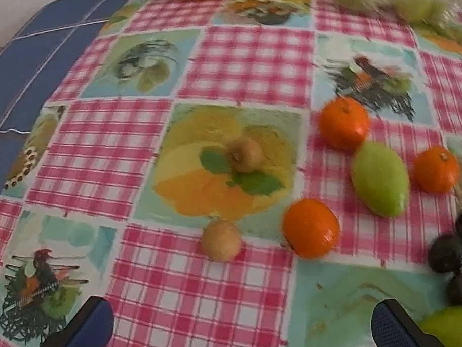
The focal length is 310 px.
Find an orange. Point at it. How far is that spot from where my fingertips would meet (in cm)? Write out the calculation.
Where the fingertips would meet: pixel (239, 288), depth ≈ 13.1 cm
Orange: pixel (311, 229), depth ≈ 17.3 cm
Ahead = object depth − fingertip depth = 17.3 − 13.1 = 4.2 cm
Right of the fingertips ≈ 4.1 cm
Down from the fingertips ≈ -2.2 cm
Total distance = √(ahead² + right² + down²) = √(4.2² + 4.1² + (-2.2)²) = 6.3 cm
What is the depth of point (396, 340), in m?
0.083
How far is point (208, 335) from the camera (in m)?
0.178
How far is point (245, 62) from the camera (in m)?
0.283
